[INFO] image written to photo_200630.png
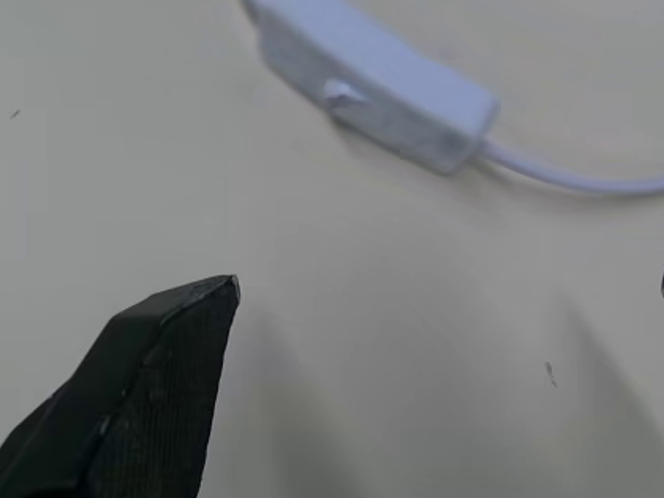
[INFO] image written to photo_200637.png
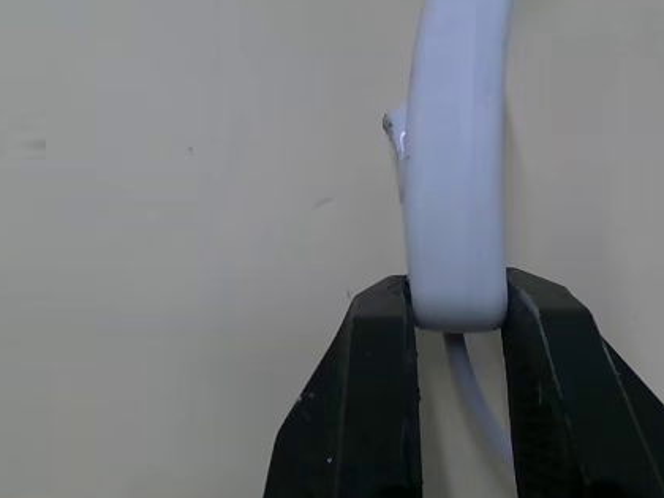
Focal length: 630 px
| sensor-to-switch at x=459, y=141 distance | 9 cm |
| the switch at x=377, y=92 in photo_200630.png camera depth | 14 cm |
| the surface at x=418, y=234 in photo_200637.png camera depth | 9 cm |
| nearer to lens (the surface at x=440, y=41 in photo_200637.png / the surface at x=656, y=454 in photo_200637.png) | the surface at x=656, y=454 in photo_200637.png |
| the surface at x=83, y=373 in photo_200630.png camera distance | 7 cm |
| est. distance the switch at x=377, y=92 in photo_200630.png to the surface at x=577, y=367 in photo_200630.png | 8 cm |
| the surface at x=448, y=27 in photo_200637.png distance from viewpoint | 9 cm |
